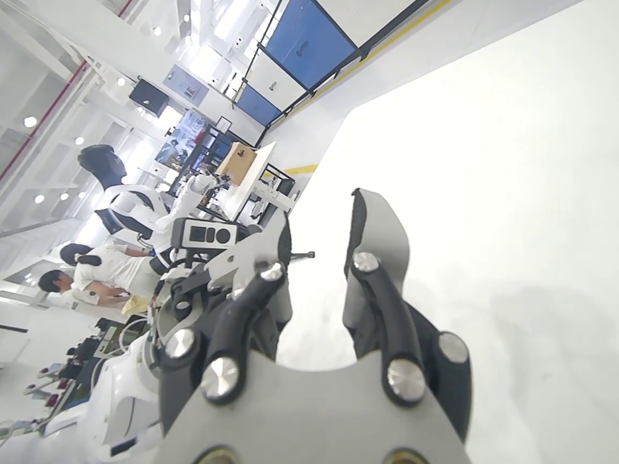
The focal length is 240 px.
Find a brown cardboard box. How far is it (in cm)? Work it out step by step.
Pixel: (235, 165)
Endpoints: (229, 176), (246, 146)
Size in the image = √((246 - 229)² + (176 - 146)²) = 34 px
Real size ≈ 30.1 cm
Depth = focal length · real size / size in the image = 240 · 30.1 / 34 = 212.5 cm
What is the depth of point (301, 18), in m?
2.881
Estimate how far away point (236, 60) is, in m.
4.798
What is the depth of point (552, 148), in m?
0.234
